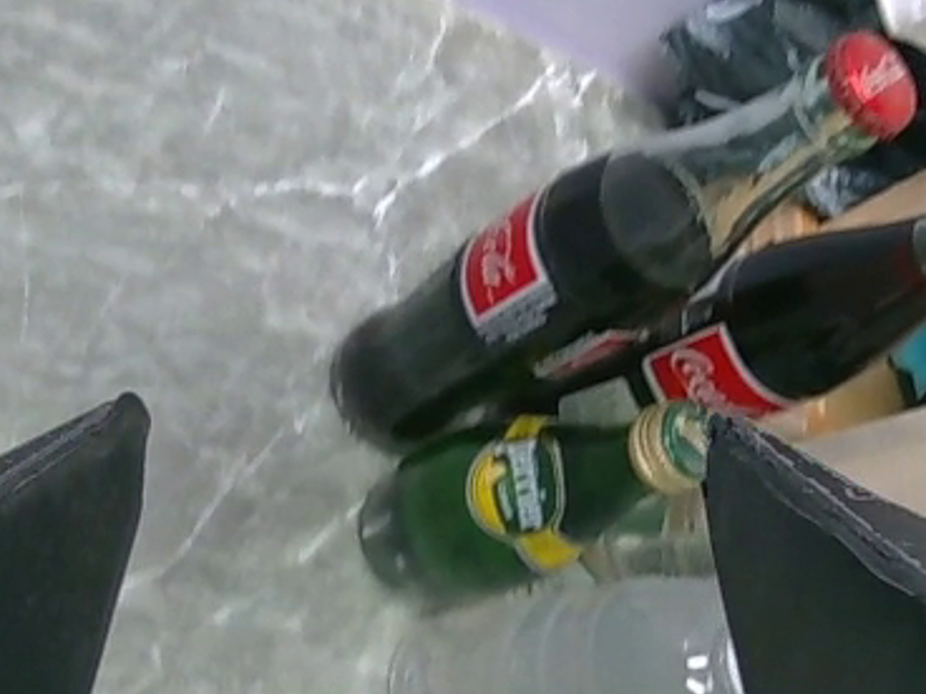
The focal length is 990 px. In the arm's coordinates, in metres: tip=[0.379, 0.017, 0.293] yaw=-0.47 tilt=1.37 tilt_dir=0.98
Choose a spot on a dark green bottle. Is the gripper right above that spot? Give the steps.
Dark green bottle: pixel (496, 506)
Going straight down, the gripper lands at: (70, 638)
Offset right in the image ~ 0.118 m
Offset up in the image ~ 0.043 m
Image right, in the arm's axes = (cos(yaw), sin(yaw)) = (cos(-0.47), sin(-0.47)) = (0.892, -0.453)
Image up, in the arm's axes = (-sin(yaw), cos(yaw)) = (0.453, 0.892)
Move = offset right * image right + offset up * image up = 0.118 * (0.892, -0.453) + 0.043 * (0.453, 0.892) = (0.125, -0.015) m
Goal = tip + move = (0.379, 0.017) + (0.125, -0.015) = (0.504, 0.002) m
Length of the move = sqrt(0.125**2 + (-0.015)**2) = 0.126 m
Lined up (within 0.02 m)? 0.126 >= 0.02, so no
